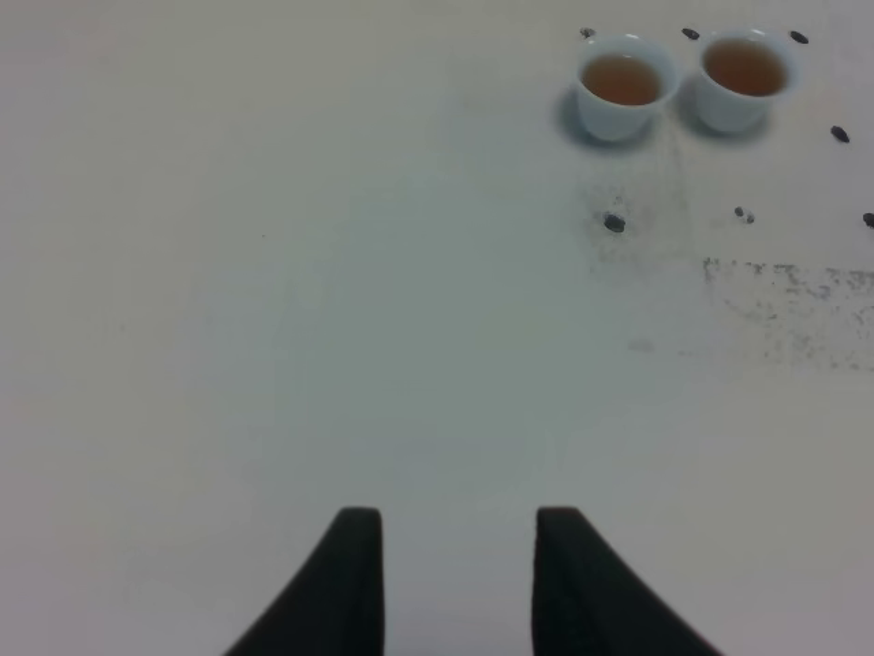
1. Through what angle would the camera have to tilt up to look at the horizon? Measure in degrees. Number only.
59
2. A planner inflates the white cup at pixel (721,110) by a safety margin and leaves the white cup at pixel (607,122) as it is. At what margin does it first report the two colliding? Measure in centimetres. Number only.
1.9
